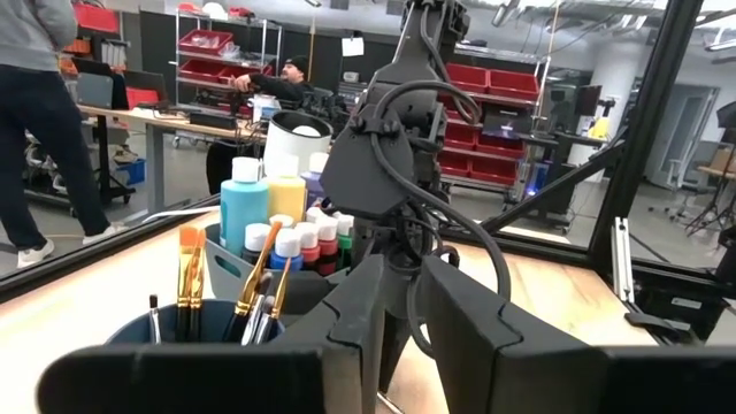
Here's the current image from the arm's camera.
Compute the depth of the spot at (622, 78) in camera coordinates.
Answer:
412.3 cm.
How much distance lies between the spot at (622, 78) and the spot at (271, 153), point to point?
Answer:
481.3 cm.
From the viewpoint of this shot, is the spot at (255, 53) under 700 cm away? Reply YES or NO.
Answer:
YES.
